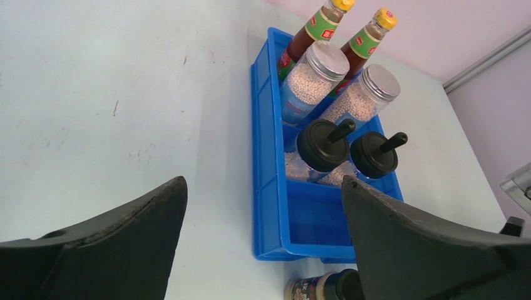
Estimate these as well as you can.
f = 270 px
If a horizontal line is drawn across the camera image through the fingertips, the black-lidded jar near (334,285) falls below it.
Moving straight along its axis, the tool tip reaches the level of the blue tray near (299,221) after 83 millimeters.
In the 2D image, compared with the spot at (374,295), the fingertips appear higher.
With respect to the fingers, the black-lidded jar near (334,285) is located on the right.
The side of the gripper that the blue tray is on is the right.
